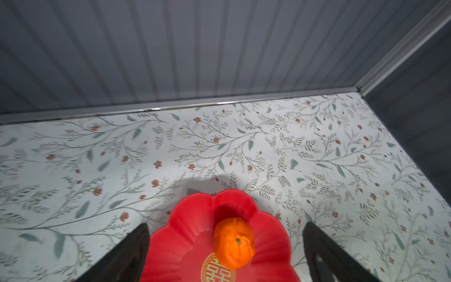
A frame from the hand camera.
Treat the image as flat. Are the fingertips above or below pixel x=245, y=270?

above

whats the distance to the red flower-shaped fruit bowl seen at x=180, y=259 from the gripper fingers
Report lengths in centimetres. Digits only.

24.3

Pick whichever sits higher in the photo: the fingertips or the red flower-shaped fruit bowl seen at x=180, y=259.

the fingertips

